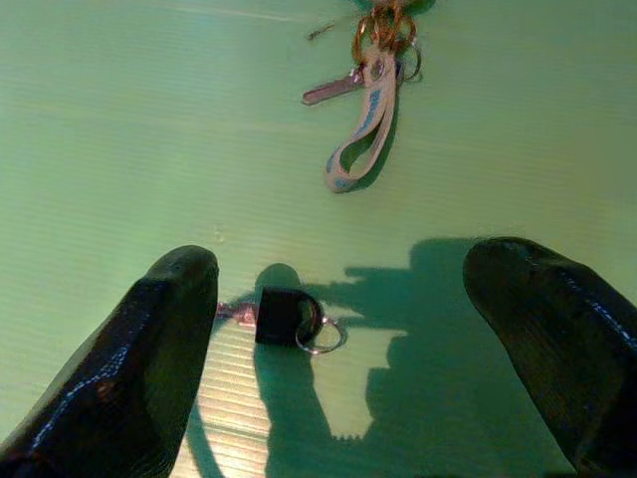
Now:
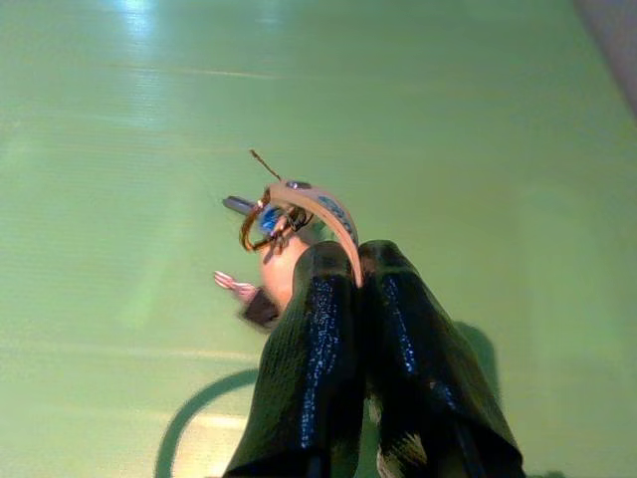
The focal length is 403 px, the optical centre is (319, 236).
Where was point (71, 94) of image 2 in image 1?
[68, 23]
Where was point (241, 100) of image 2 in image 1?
[273, 47]
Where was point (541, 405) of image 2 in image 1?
out of view
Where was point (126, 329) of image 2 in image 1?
hidden
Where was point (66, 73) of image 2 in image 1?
out of view
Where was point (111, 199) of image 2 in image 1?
[97, 177]
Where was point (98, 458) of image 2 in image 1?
out of view
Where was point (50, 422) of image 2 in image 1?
out of view
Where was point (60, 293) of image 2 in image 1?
[24, 296]
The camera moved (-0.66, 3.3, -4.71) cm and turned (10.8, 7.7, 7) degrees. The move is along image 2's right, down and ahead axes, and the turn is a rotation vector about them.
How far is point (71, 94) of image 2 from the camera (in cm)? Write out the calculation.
Same point in image 1: (68, 23)
Lens distortion: small
Without the rotation = (68, 23) rotated by (-10.8, -7.7, -7) degrees = (-13, 132)
Parallax in x = -13 − 71 = -84 px
Pixels from centre = -13 − 319 = -332 px
Depth = (focal length × move right − pixels from centre × move ahead) ÷ parallax = (403 × (-0.66) − (-332) × (-4.71)) ÷ (-84) = (-265.98 − 1563.72) ÷ (-84) = -1829.7 ÷ (-84) = 21.8 cm
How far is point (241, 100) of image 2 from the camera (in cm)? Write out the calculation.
Same point in image 1: (273, 47)
Lens distortion: small
Without the rotation = (273, 47) rotated by (-10.8, -7.7, -7) degrees = (204, 139)
Parallax in y = 139 − 100 = 39 px
Pixels from centre = 139 − 236 = -97 px
Depth = (focal length × move down − pixels from centre × move ahead) ÷ parallax = (403 × 3.3 − (-97) × (-4.71)) ÷ 39 = (1329.9 − 456.87) ÷ 39 = 873.03 ÷ 39 = 22.4 cm
